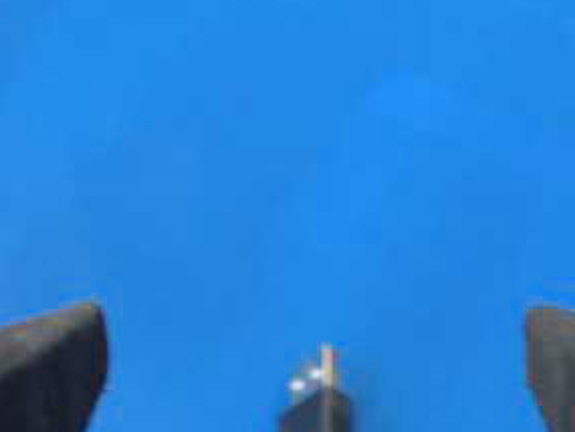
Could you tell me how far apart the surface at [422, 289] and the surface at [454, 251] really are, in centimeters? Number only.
1.6
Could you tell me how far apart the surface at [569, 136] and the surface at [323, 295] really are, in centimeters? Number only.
9.1
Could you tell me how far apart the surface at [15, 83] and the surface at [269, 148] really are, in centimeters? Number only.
6.8
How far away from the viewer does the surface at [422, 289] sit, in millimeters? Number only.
308
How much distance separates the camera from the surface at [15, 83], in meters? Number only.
0.342
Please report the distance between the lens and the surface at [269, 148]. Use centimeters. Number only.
33.6
